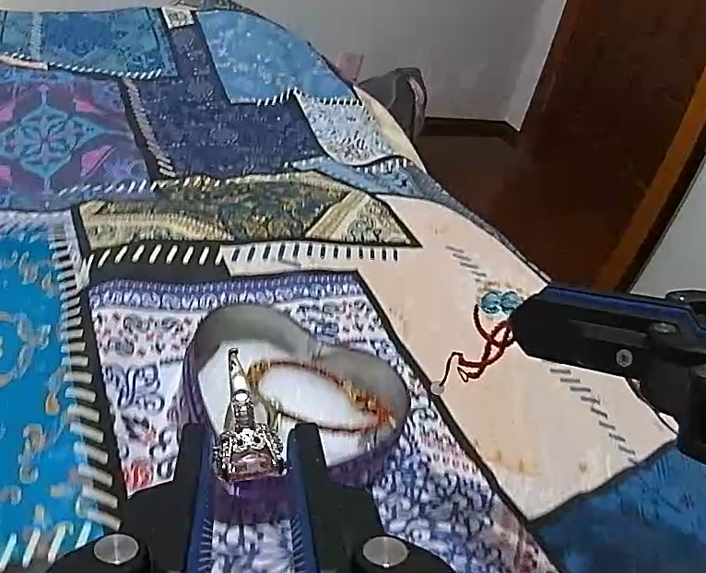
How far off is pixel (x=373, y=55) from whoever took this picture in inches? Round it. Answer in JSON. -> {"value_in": 70}
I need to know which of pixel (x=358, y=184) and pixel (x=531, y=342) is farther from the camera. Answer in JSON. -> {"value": "pixel (x=358, y=184)"}
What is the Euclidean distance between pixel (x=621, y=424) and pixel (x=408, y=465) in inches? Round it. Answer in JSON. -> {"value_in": 6}
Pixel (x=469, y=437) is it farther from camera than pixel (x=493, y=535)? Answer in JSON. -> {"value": true}
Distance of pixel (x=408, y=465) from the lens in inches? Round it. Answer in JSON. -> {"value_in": 10}
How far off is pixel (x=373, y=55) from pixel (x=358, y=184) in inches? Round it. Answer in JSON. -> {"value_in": 57}
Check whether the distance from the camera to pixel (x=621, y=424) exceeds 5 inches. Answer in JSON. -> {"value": true}
